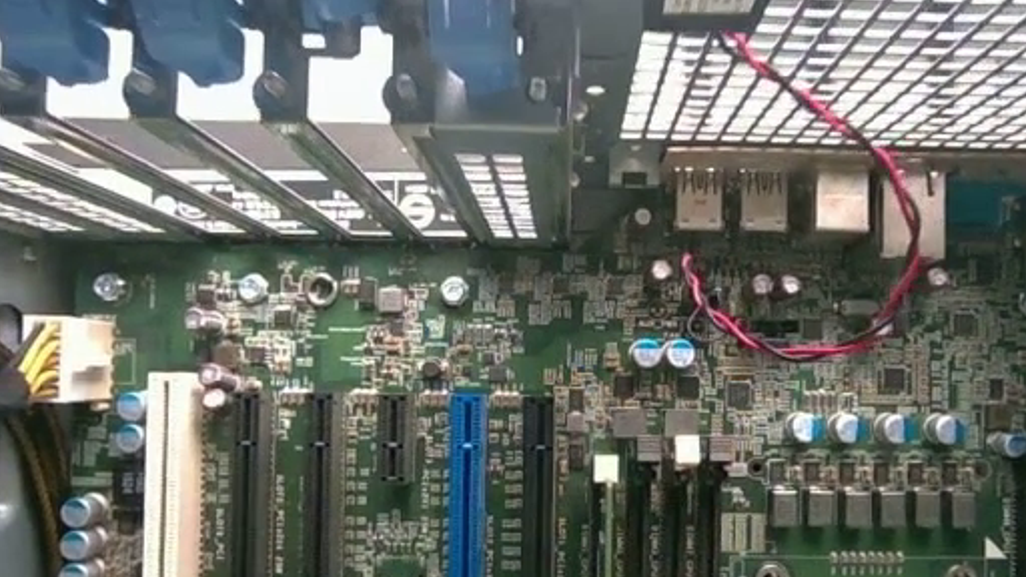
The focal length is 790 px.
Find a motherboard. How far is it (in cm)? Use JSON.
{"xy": [439, 467], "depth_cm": 23.2}
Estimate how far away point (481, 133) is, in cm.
12.7
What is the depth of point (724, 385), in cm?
23.4
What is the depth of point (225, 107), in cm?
12.5
